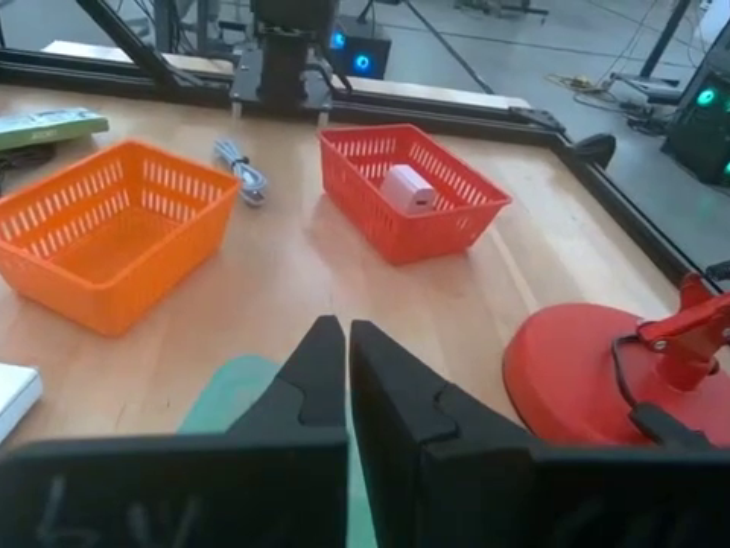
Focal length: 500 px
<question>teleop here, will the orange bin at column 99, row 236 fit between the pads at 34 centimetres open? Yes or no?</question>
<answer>Yes.</answer>
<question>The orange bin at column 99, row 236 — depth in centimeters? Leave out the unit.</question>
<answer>38.6</answer>
